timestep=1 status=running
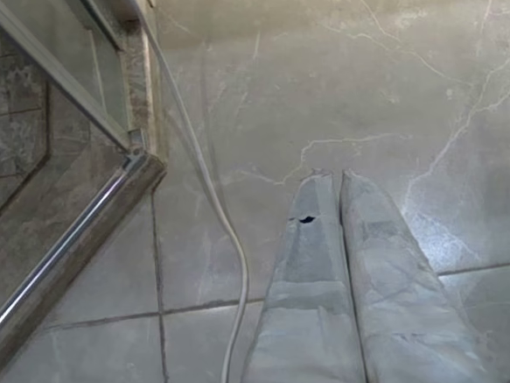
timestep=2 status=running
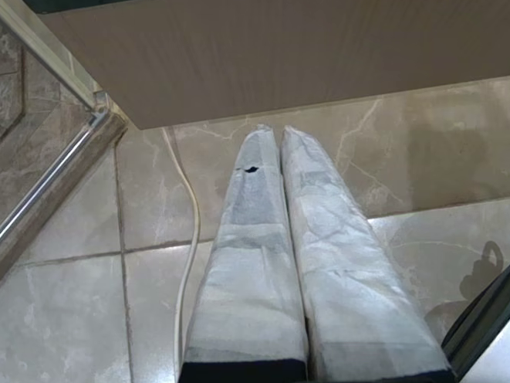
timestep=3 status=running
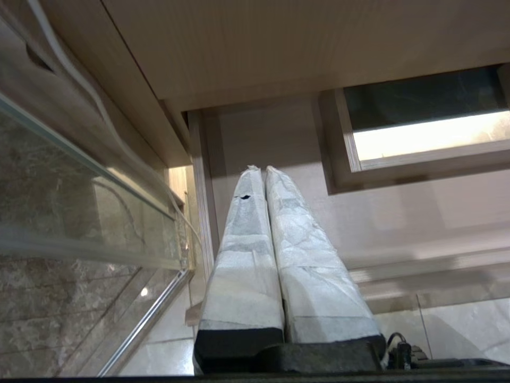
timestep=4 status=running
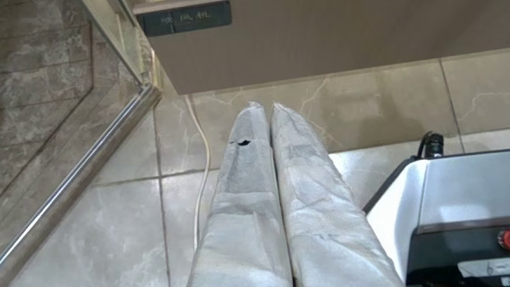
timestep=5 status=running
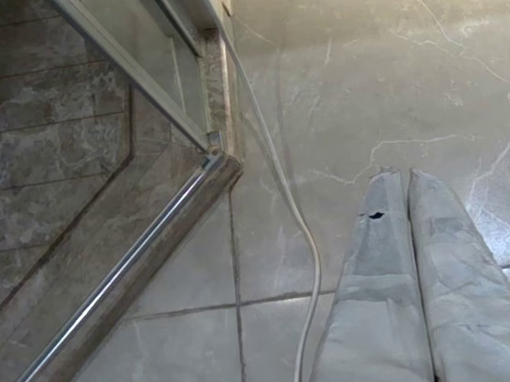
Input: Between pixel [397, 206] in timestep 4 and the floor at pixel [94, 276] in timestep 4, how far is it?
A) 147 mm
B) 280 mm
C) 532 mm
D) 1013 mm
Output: C) 532 mm
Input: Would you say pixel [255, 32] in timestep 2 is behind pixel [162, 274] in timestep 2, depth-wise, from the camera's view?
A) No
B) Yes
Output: A) No
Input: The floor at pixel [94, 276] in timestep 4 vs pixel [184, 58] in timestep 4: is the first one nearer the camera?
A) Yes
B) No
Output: B) No
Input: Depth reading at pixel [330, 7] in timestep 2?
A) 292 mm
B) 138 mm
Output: A) 292 mm
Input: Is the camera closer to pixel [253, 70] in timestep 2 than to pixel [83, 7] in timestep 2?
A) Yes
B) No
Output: B) No
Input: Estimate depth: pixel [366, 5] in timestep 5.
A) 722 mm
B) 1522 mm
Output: A) 722 mm
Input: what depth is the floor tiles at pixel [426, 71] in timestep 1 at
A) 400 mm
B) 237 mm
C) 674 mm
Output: C) 674 mm
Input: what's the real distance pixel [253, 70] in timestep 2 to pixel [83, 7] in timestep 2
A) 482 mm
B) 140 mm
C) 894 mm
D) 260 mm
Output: B) 140 mm
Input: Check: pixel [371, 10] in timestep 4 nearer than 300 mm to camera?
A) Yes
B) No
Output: B) No
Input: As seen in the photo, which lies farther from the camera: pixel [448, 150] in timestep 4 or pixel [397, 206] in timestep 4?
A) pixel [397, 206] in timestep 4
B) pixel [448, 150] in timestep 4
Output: B) pixel [448, 150] in timestep 4
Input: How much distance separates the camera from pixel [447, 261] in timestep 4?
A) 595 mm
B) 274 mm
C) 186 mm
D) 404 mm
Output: A) 595 mm
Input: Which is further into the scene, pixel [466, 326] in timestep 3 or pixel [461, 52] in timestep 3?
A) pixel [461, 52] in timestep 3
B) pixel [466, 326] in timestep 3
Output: B) pixel [466, 326] in timestep 3
